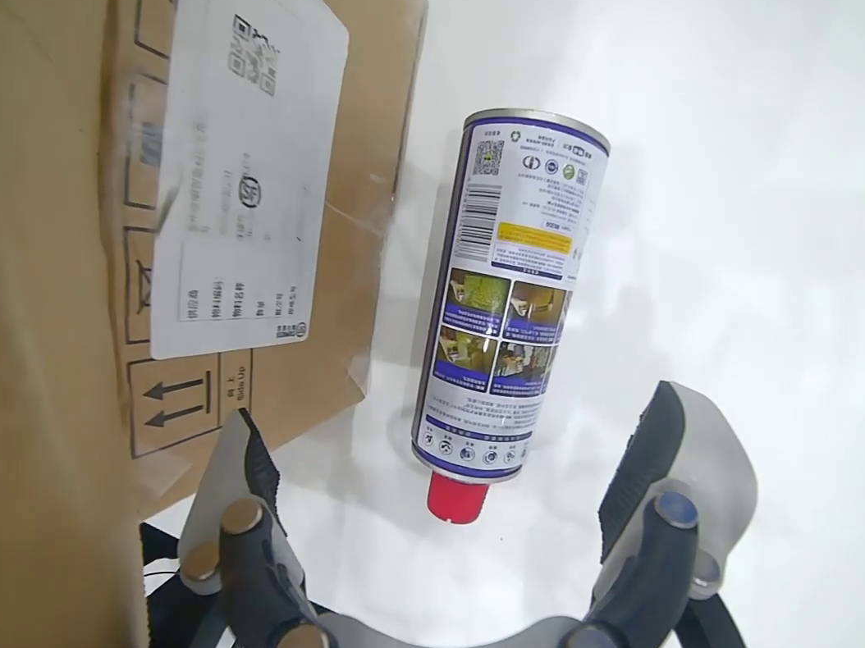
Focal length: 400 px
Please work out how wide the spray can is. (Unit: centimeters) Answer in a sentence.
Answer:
The breadth of the spray can is about 6 cm.
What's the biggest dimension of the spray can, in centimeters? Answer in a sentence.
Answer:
Taking its longest dimension, the spray can measures about 20 cm.
